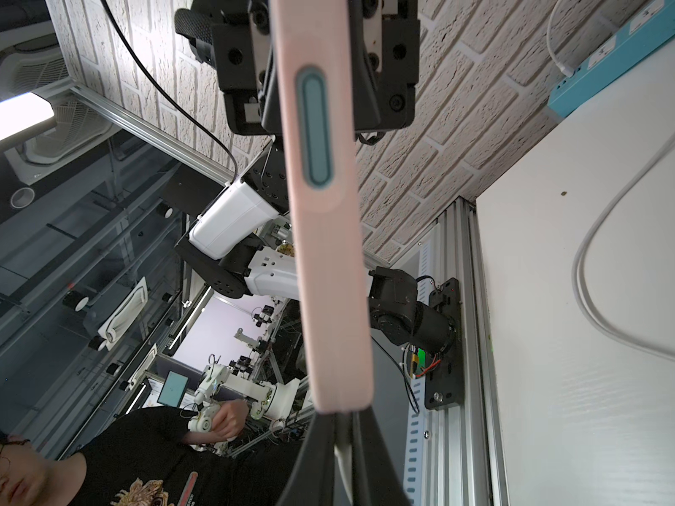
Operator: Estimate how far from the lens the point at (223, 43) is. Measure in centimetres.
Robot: 13.6 centimeters
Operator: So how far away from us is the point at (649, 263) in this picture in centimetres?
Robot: 24.8 centimeters
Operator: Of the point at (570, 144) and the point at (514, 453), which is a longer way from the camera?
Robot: The point at (570, 144)
